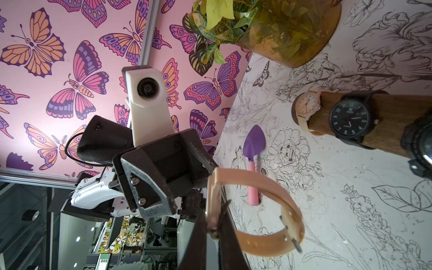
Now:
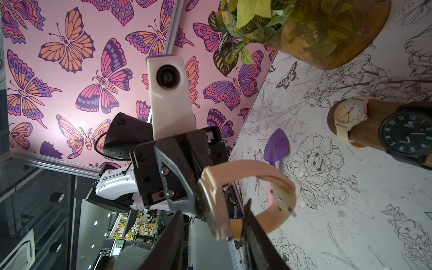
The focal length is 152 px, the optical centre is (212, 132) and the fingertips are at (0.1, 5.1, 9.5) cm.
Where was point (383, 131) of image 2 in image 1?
[332, 118]
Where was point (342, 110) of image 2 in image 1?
[301, 102]
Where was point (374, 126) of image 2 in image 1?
[326, 115]
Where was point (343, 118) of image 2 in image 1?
[302, 109]
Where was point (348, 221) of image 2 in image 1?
[315, 204]
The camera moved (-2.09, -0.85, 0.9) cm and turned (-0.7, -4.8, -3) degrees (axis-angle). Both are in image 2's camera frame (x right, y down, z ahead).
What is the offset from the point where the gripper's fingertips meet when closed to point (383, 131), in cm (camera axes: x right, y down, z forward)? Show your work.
Match in image 1: (332, 118)
Lens distortion: small
With the camera's turn undone = (332, 118) rotated by (0.7, 4.8, 3) degrees = (355, 122)
Parallax in x = 355 - 383 = -28 px
Pixels from centre = 355 - 212 = 143 px
Depth = (focal length * move right - pixels from centre * move ahead) / parallax = (152 * (-2.09) - 143 * 0.9) / (-28) = (-317.68 - 128.7) / (-28) = -446.38 / (-28) = 15.9 cm
Right of the camera = (x - centre x) * depth / focal length = (383 - 212) * 15.9 / 152 = 17.9 cm
Down from the camera = (y - centre y) * depth / focal length = (131 - 132) * 15.9 / 152 = -0.1 cm
From the fingertips = (right, down, depth) - fingertips = (17.9, -0.1, 15.9) - (0.1, 5.1, 9.5) = (17.8, -5.2, 6.4) cm
Between the fingers? no
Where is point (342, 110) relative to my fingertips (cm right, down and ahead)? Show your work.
Match in image 1: (301, 102)
Lens distortion: small
With the camera's turn undone = (301, 102) rotated by (0.7, 4.8, 3) degrees = (321, 104)
Parallax in x = 321 - 342 = -21 px
Pixels from centre = 321 - 212 = 109 px
Depth = (focal length * move right - pixels from centre * move ahead) / parallax = (152 * (-2.09) - 109 * 0.9) / (-21) = (-317.68 - 98.1) / (-21) = -415.78 / (-21) = 19.8 cm
Right of the camera ~ 17.1 cm
Down from the camera ~ -2.6 cm
From the fingertips = (right, down, depth) - fingertips = (17.1, -2.6, 19.8) - (0.1, 5.1, 9.5) = (17.0, -7.7, 10.3) cm
Between the fingers? no
